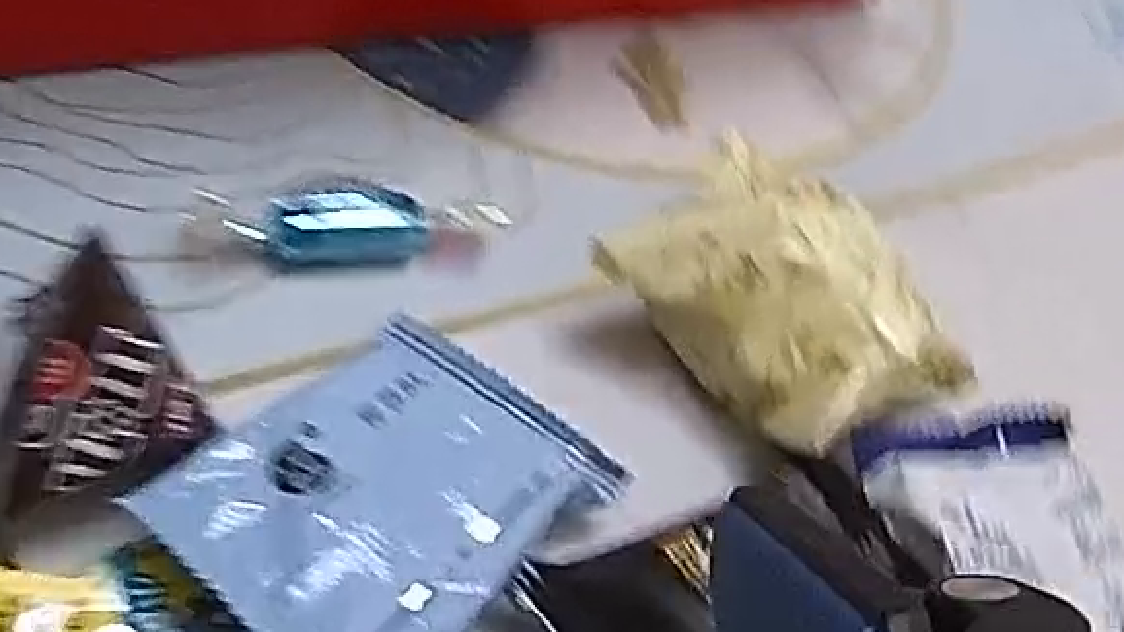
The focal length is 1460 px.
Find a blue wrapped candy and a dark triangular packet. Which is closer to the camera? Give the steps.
Blue wrapped candy: pixel (337, 226), depth ≈ 32.4 cm
Dark triangular packet: pixel (84, 397), depth ≈ 25.7 cm
Depths: 25.7 < 32.4
Answer: dark triangular packet
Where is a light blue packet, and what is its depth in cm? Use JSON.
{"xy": [376, 514], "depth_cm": 26.1}
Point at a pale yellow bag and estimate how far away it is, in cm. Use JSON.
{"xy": [784, 319], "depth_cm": 30.1}
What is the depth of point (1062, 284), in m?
0.368
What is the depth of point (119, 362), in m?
0.260
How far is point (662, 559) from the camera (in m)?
0.266
